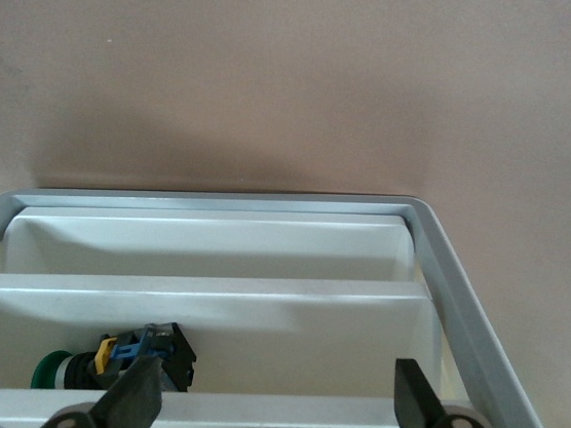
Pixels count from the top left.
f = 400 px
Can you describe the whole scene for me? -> A pale container with a grey rim and several long compartments sits against a plain brownish surface. In one compartment lies a switch-like part with a green end, a black body and yellow and blue pieces. Two dark gripper fingers reach in from the bottom edge.
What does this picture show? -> It shows a white, divided container with a green-ended push-button switch part in it, seen from above two dark gripper fingers.
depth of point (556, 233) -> 27.1 cm
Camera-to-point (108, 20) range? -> 22.0 cm
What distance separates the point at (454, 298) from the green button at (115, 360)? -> 17.4 cm
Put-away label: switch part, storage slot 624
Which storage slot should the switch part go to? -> Slot 624
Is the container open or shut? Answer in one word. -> Open
